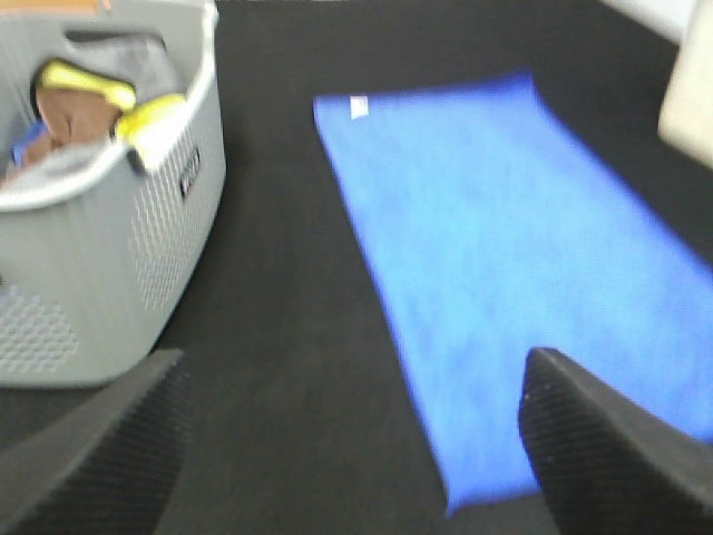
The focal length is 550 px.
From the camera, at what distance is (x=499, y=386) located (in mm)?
464

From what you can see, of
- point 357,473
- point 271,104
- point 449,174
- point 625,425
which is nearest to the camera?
point 625,425

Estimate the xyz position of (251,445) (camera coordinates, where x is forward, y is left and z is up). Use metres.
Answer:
(0.412, 0.077, -0.151)

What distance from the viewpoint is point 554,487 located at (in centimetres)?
10.5

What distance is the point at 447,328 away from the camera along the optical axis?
0.508m

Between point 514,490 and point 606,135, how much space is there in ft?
1.860

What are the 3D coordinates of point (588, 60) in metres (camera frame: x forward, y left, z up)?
(0.987, -0.417, 0.324)

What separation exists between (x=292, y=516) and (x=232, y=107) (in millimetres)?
585

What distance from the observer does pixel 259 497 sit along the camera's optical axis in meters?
0.384

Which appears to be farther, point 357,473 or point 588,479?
point 357,473

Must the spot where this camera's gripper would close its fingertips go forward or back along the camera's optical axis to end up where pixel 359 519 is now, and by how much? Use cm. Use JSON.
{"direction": "forward", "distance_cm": 25.6}

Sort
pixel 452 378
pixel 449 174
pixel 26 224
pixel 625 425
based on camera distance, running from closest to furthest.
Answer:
pixel 625 425
pixel 26 224
pixel 452 378
pixel 449 174

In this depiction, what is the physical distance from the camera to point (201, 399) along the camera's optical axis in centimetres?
43.9

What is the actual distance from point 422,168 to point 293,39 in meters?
0.454

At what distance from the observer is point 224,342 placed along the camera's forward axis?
18.97 inches

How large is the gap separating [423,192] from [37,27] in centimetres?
45.8

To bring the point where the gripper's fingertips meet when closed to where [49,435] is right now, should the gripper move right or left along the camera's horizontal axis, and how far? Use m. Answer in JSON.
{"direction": "left", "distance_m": 0.045}

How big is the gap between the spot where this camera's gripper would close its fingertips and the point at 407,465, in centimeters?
31.8

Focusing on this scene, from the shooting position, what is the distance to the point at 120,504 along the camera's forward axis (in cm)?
8.8

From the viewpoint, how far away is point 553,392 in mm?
104

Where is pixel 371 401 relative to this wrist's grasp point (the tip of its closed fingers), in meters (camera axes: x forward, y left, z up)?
(0.325, -0.014, -0.097)

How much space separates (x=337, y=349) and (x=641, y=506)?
16.34 inches

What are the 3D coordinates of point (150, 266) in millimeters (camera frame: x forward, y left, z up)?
(430, 159, -19)

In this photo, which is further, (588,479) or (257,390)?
(257,390)

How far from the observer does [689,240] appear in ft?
2.040

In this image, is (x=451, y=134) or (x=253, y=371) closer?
(x=253, y=371)

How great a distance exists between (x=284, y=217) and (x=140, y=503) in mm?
527
